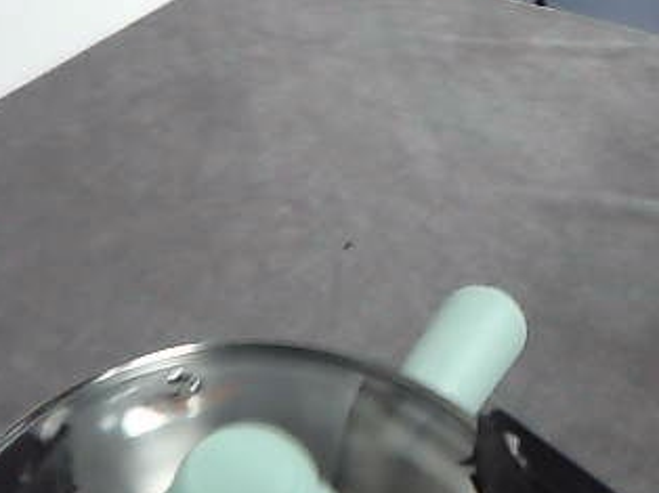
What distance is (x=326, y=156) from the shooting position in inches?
24.81

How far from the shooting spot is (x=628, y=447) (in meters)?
0.453

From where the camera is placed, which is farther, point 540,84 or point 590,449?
point 540,84

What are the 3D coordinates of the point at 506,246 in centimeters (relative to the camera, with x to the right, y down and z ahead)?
(10.3, 0.0, 56.3)

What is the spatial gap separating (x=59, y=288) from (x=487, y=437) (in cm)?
43.3

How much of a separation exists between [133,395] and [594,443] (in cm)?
26.1

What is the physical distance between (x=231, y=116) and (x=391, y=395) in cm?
42.0

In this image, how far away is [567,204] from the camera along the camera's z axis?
23.60 inches

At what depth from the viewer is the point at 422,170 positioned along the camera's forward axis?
619 millimetres

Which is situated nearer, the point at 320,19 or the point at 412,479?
the point at 412,479

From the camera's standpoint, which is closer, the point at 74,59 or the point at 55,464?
the point at 55,464

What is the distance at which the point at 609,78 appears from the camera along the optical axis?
2.375 ft

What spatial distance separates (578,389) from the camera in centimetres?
48.0

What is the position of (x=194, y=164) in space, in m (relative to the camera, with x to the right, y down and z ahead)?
(-0.088, -0.053, 0.615)

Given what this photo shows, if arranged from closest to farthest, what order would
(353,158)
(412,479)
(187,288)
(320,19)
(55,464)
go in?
1. (55,464)
2. (412,479)
3. (187,288)
4. (353,158)
5. (320,19)

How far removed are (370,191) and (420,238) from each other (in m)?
0.053

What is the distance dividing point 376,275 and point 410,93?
0.207 meters

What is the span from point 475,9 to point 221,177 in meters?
0.323

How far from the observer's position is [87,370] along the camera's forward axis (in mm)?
471

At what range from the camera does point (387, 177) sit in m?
0.614

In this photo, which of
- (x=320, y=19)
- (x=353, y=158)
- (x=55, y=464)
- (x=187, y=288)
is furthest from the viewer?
(x=320, y=19)

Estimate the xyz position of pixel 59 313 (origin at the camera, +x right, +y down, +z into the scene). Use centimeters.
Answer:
(-14.3, 3.6, 50.1)

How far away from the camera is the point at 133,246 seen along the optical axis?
1.794 feet
